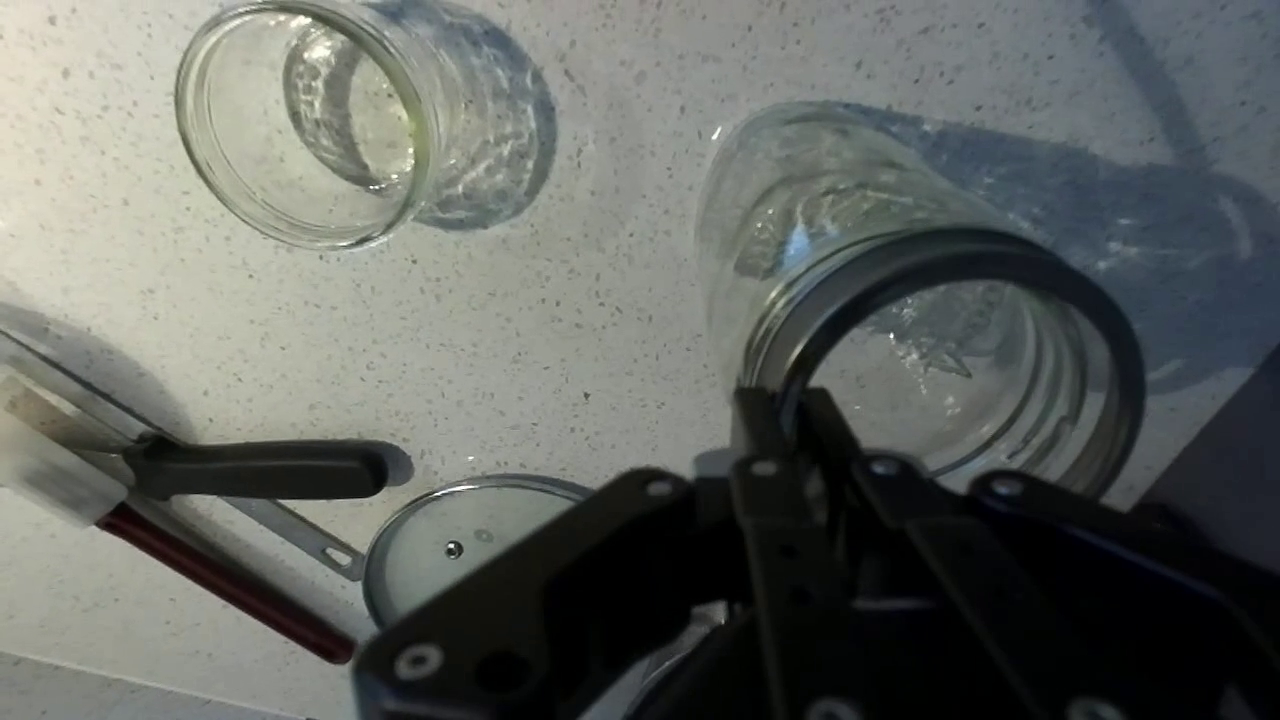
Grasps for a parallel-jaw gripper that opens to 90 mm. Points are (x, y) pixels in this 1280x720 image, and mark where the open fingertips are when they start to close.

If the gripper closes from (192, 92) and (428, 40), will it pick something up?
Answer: Yes

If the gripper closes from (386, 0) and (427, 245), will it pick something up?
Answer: Yes

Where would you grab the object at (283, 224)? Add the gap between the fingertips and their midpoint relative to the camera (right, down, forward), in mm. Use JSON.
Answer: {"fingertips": [[368, 10], [402, 241]], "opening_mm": 84, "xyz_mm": [-97, -86, 276]}

